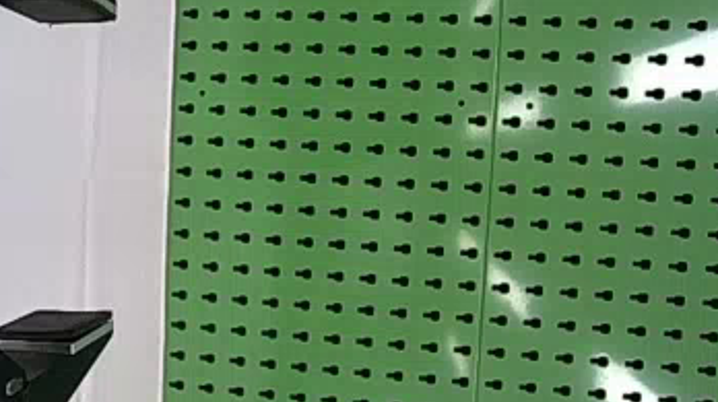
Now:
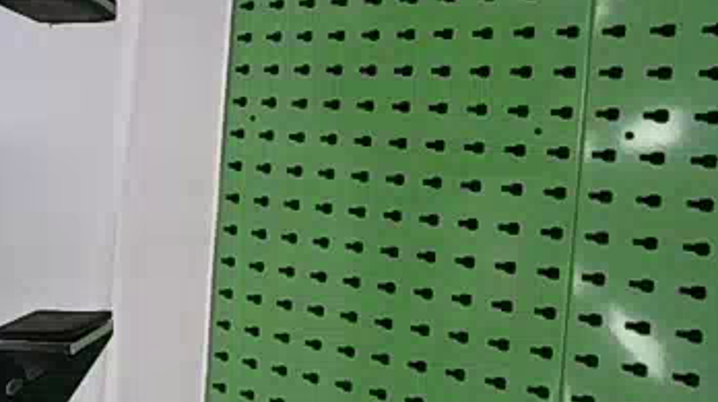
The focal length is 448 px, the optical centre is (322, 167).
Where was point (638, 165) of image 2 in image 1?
[536, 129]
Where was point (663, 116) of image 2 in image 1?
[553, 90]
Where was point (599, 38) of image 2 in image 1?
[506, 24]
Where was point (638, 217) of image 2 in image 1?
[536, 170]
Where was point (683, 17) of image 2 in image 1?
[566, 11]
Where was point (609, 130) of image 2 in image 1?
[515, 101]
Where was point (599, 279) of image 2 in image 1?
[509, 222]
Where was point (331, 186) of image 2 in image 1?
[282, 156]
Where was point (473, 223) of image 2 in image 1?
[410, 183]
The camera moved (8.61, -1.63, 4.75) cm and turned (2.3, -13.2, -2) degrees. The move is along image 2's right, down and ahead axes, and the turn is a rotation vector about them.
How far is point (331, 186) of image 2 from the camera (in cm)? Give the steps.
Match in image 1: (282, 156)
Lens distortion: small
With the camera's turn undone = (282, 156) rotated by (-2.3, 13.2, 2) degrees = (386, 174)
Shift in x = 386 - 331 = 55 px
Pixels from centre = 386 - 322 = 64 px
Depth = (focal length · move right - pixels from centre · move ahead) / shift = (448 · 8.61 - 64 · 4.75) / 55 = (3857.28 - 304) / 55 = 3553.28 / 55 = 64.6 cm
